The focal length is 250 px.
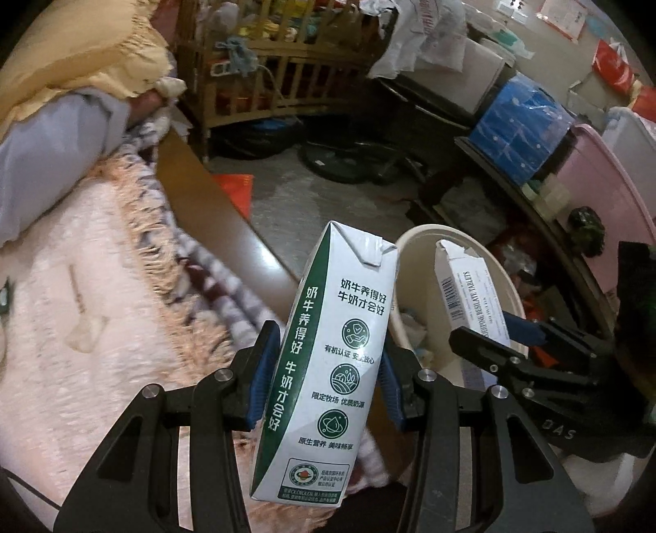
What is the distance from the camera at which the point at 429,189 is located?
0.954 metres

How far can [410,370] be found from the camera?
3.17 inches

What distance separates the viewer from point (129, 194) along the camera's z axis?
21.0cm

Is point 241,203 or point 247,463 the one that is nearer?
point 247,463

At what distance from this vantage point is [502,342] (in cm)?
14.1

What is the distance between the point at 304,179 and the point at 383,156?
46.9cm

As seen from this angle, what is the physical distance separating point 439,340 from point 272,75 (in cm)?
99.8

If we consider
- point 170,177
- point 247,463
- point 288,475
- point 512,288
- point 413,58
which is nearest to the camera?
point 288,475

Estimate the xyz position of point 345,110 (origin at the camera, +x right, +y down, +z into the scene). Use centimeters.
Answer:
(10.7, -80.7, 111.1)

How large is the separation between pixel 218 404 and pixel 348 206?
3.255ft

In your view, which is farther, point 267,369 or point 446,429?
point 267,369

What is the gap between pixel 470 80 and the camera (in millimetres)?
688

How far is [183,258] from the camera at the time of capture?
7.81 inches

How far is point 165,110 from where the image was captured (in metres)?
0.296

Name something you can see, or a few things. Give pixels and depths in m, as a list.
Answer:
- white-and-green milk carton (328, 361): 0.085 m

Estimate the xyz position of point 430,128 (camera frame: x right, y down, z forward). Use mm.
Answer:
(532, -697, 1050)

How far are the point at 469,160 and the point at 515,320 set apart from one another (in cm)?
85.3

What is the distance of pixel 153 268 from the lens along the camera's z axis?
18.9 cm
